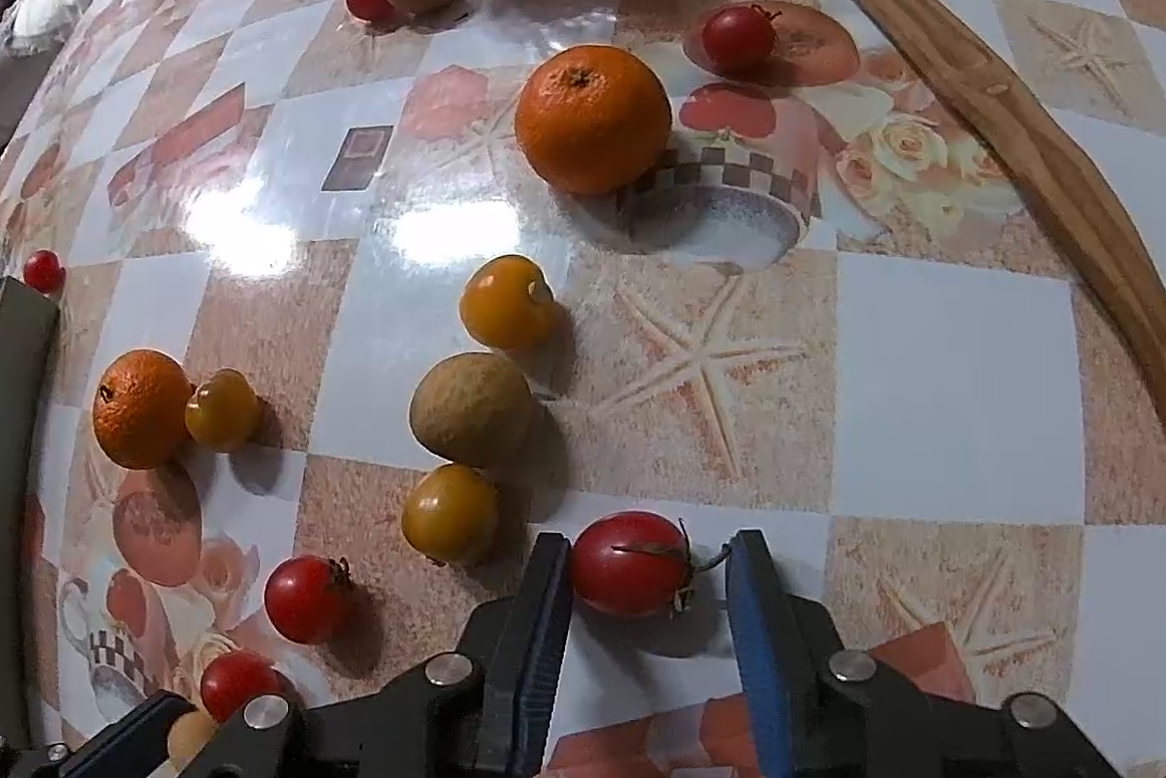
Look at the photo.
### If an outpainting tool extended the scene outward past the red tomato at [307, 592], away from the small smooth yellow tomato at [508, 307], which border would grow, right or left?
Left.

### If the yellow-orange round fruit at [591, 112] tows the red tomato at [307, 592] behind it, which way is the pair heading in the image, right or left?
Right.

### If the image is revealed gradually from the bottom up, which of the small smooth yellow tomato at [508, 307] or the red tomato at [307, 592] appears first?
The red tomato.

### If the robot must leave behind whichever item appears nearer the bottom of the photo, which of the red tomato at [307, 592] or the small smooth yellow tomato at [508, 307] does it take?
The small smooth yellow tomato.

